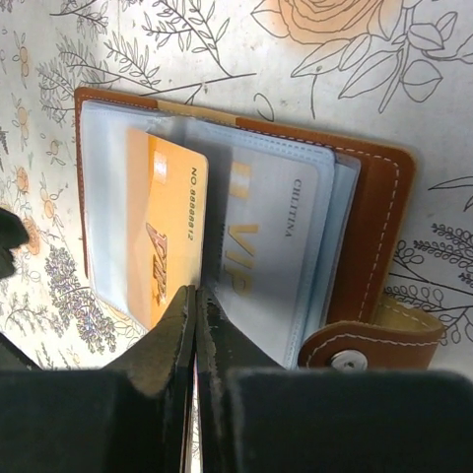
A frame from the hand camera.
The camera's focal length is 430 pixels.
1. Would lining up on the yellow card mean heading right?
No.
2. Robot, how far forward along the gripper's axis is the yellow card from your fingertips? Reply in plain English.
The along-axis distance from the fingertips to the yellow card works out to 2.4 cm.
